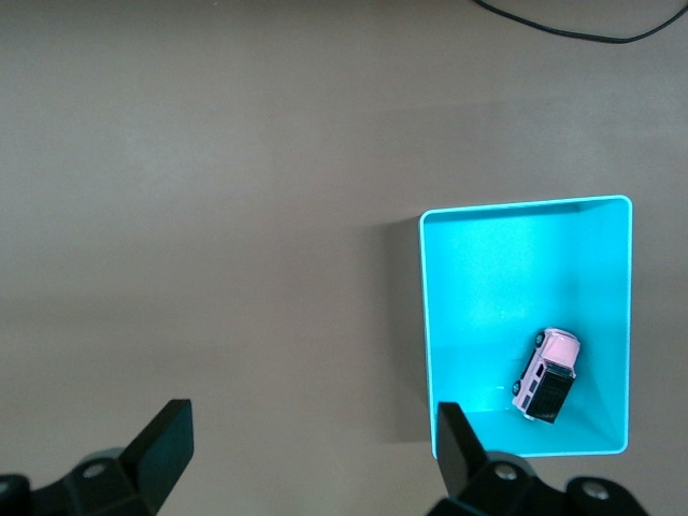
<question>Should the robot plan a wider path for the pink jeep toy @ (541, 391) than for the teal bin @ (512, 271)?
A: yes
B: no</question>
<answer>B</answer>
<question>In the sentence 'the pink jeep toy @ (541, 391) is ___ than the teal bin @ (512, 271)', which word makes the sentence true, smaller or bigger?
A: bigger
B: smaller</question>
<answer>B</answer>
